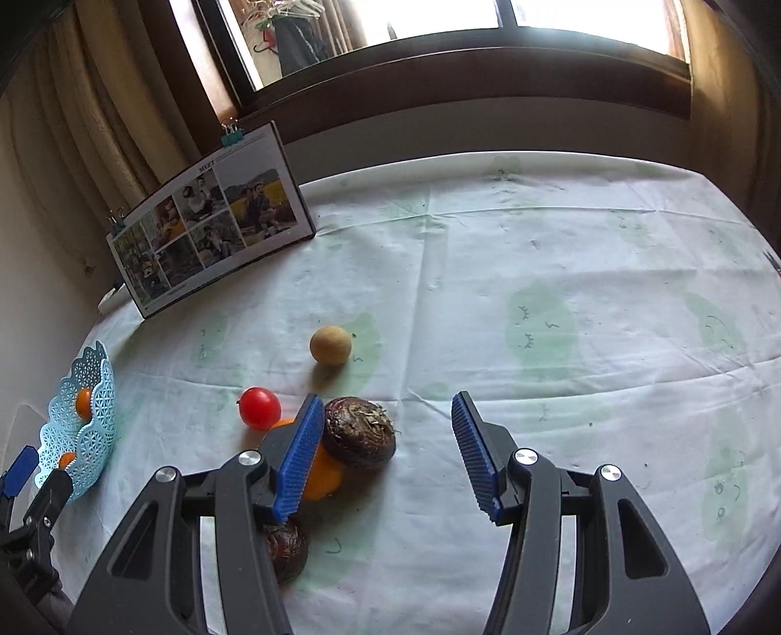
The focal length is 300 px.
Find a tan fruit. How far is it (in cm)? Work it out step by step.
Location: (331, 345)
Endpoints: (309, 341), (351, 349)
Size in the image = √((351 − 309)² + (349 − 341)²) = 43 px
Actual size ≈ 2.7 cm
Depth = focal length × actual size / size in the image = 300 × 2.7 / 43 = 18.8 cm
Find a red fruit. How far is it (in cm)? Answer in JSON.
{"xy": [260, 407], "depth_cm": 16.0}
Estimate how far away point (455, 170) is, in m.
0.314
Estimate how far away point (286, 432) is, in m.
0.093
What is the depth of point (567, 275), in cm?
18.5
